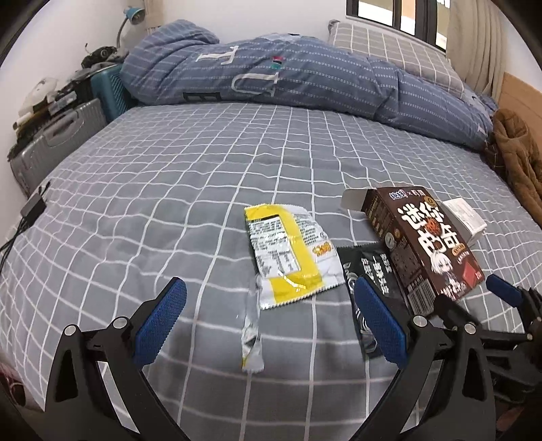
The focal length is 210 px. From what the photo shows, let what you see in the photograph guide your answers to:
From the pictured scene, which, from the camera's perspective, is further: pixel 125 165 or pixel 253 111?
pixel 253 111

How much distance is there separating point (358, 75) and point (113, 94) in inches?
37.18

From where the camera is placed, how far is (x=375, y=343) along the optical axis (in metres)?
0.139

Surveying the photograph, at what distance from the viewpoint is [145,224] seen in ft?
0.729

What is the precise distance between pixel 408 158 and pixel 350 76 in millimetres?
304

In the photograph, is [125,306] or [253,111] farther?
[253,111]

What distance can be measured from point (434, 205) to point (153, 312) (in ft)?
0.922

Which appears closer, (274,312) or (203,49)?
(274,312)

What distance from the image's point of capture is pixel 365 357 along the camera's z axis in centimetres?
13.3

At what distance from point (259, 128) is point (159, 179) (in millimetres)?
271

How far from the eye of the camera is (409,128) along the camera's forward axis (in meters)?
0.542

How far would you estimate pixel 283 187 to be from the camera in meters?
0.281

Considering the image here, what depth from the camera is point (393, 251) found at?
186 mm

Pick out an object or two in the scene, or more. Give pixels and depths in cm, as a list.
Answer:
- bed (169, 190): 26.9 cm

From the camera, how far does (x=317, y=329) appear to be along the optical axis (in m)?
0.154

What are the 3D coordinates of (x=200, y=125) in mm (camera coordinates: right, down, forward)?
(-178, -252, 477)

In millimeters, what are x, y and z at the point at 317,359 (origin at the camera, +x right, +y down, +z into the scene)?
(39, 108, 136)

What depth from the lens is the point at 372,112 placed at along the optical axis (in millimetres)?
546
